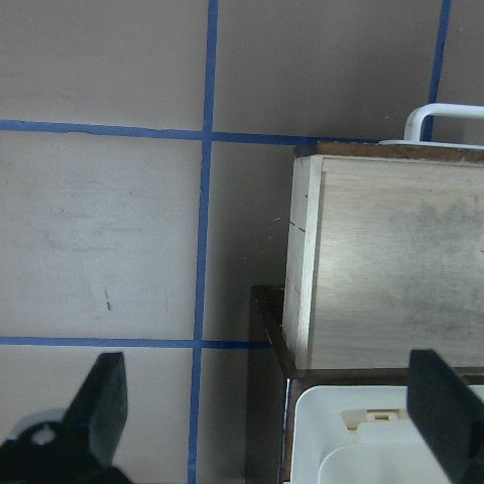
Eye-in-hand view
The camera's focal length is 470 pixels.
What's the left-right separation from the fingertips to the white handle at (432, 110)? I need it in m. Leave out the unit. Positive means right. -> +0.134
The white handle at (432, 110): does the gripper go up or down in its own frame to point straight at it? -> up
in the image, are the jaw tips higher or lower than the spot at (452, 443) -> higher
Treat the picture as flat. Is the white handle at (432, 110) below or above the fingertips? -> above
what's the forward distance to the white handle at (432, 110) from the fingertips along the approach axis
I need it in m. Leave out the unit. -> 0.223
